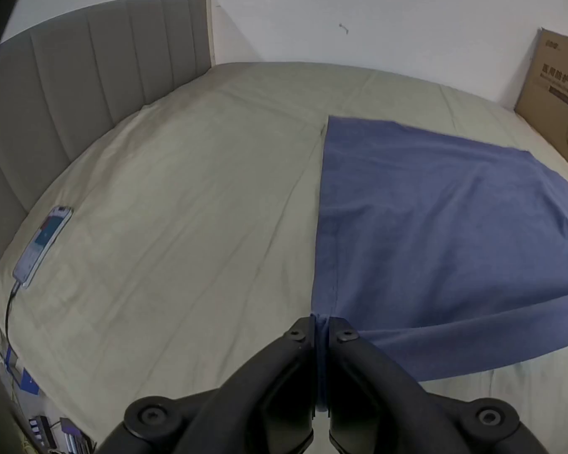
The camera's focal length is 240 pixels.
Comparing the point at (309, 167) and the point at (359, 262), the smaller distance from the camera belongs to the point at (359, 262).
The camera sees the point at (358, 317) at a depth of 17.5 centimeters.
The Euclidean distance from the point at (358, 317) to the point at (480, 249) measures 16.1 centimeters.
